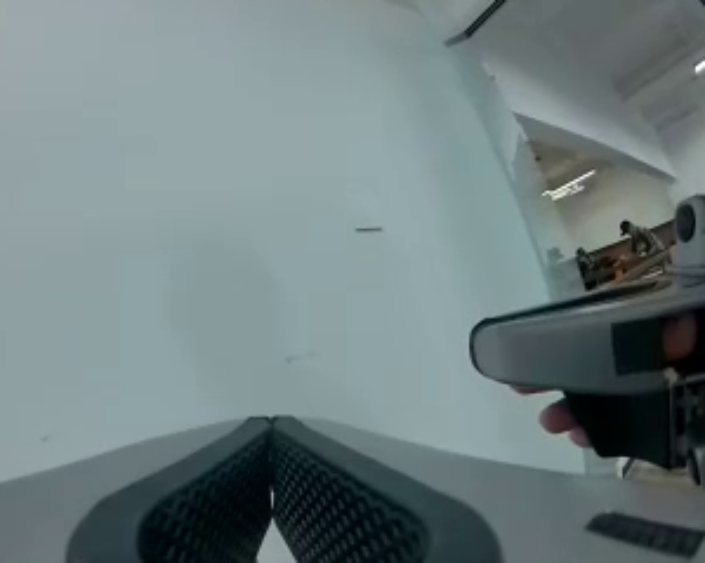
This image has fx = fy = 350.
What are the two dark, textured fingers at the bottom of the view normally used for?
They are used for gripping and picking up objects.
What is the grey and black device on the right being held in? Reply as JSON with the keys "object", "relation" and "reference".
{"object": "grey and black device", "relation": "in", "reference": "a person's hand"}
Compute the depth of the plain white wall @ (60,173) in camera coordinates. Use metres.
0.526
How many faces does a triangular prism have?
Five faces
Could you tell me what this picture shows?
A wrist or gripper camera looks past dark, textured gripper fingers at a large pale surface, with a hand holding a grey and black device on the right and part of a bright room behind it.
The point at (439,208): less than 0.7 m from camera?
No.
